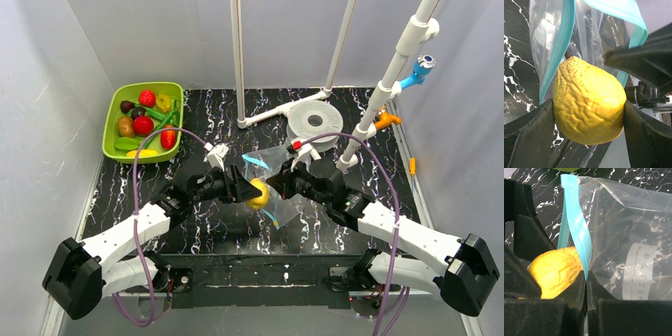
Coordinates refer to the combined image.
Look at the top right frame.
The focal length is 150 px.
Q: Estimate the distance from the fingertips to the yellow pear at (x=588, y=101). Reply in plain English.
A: Distance from the fingertips to the yellow pear at (x=588, y=101): 3.5 centimeters.
